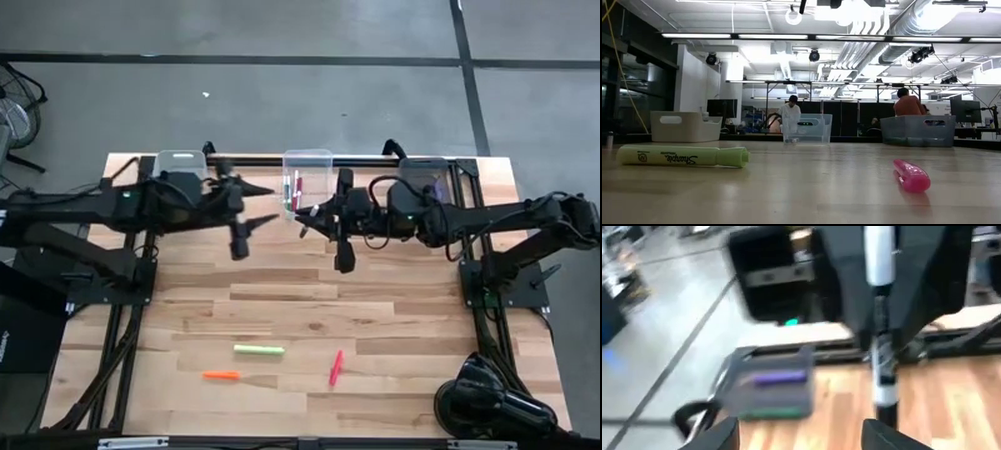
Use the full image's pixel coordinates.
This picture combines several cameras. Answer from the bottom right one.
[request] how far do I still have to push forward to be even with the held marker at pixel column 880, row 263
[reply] Roughly 3.6 cm ahead of the tips.
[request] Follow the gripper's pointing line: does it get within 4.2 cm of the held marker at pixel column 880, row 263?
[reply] Nope
